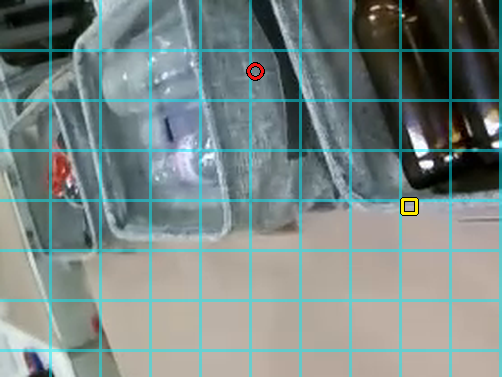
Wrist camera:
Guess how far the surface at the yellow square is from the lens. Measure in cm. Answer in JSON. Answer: {"value_cm": 37.3}
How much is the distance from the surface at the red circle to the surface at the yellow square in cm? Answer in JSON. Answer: {"value_cm": 16.6}
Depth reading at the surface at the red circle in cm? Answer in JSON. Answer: {"value_cm": 47.4}
